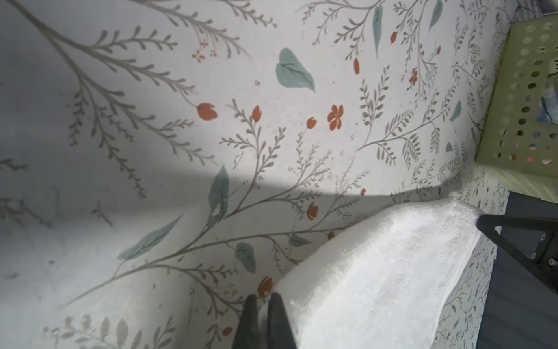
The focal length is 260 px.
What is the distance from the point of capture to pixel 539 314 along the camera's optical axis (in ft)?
2.050

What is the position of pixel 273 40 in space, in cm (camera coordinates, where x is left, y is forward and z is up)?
(0.3, 13.3, 6.4)

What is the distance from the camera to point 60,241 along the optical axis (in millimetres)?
91

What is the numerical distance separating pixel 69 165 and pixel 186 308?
8.2cm

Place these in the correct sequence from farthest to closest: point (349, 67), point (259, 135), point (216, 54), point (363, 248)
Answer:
point (363, 248), point (349, 67), point (259, 135), point (216, 54)

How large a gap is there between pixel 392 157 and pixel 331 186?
0.082 m

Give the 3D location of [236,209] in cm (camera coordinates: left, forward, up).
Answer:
(2.3, 13.9, -1.7)

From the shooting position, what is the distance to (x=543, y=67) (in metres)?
0.348

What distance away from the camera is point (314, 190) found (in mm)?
178

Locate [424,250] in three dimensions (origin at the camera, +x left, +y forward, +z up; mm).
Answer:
(-152, 296, -73)

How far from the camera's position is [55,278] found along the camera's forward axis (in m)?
0.093

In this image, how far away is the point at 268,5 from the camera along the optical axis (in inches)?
4.98

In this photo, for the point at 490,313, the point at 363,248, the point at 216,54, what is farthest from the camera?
the point at 490,313

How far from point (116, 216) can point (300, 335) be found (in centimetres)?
13.3

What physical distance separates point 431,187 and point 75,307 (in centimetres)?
32.3

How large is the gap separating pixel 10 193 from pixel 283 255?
13.4cm

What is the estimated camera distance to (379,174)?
0.229 meters

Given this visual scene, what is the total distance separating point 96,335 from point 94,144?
0.073 m

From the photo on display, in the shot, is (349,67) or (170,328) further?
(349,67)

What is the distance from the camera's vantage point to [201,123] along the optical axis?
0.383ft

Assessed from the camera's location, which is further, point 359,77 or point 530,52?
point 530,52

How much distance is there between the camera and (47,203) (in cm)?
8.6

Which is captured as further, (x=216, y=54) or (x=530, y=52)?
(x=530, y=52)
